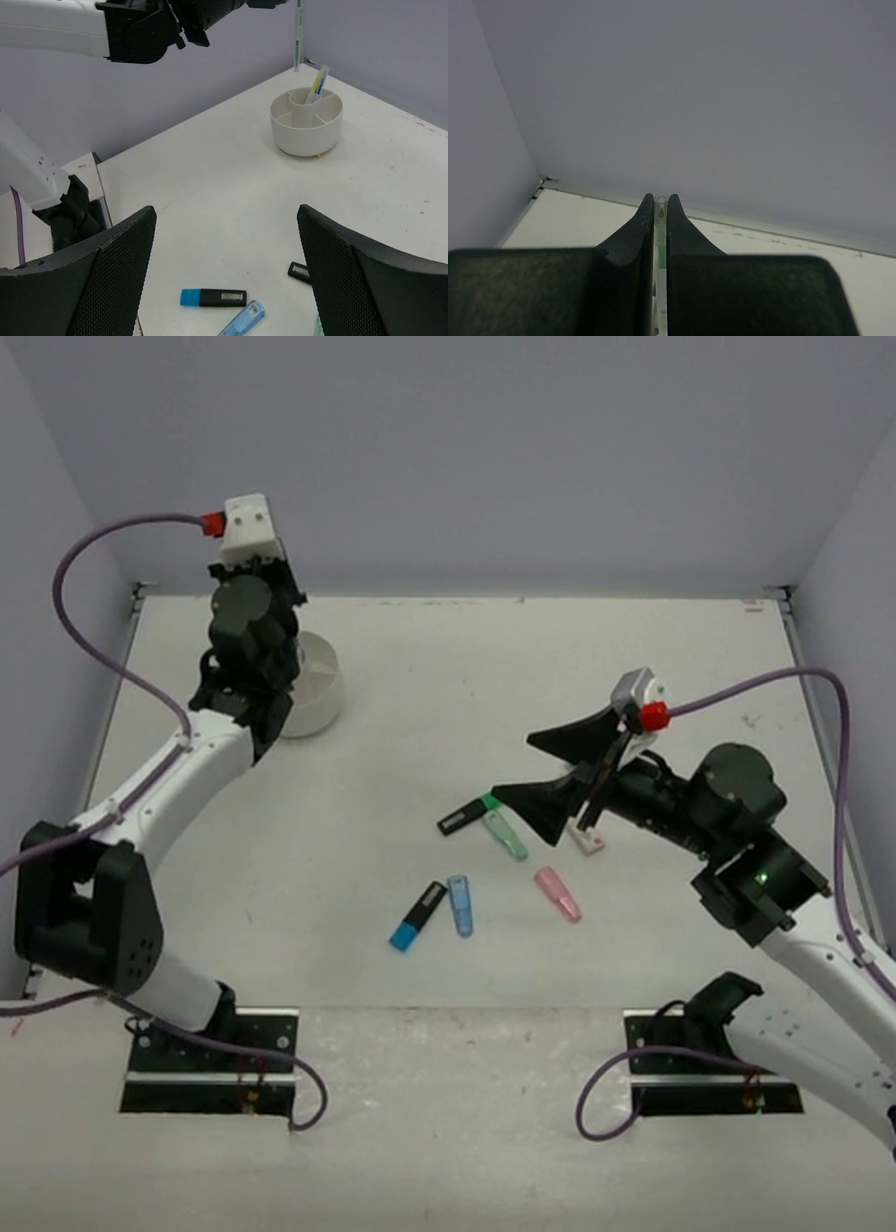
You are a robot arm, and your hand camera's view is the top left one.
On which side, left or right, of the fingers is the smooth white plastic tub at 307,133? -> Looks like right.
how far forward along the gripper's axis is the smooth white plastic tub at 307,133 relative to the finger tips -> Still 12 in.
